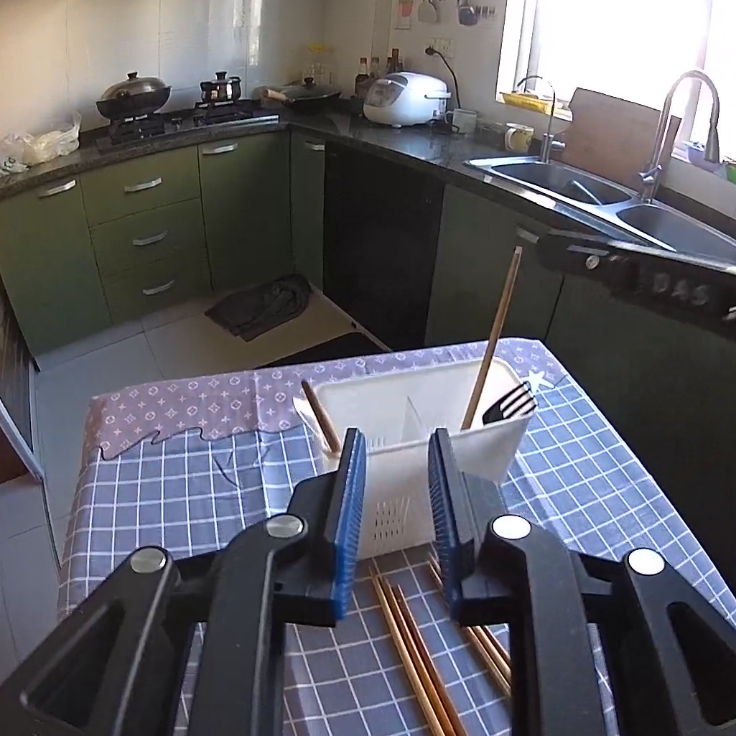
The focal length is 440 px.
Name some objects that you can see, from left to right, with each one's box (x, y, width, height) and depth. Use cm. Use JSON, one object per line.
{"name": "black wok", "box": [96, 72, 75, 49], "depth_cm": 128.0}
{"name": "white plastic basket", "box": [295, 358, 238, 201], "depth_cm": 31.3}
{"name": "white rice cooker", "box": [363, 72, 87, 55], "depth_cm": 146.2}
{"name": "wooden chopstick", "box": [428, 559, 84, 138], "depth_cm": 26.5}
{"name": "stainless steel sink", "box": [467, 157, 168, 48], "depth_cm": 112.1}
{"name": "wooden cutting board", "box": [562, 88, 119, 102], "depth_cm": 117.1}
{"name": "silver faucet", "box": [639, 69, 82, 133], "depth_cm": 101.6}

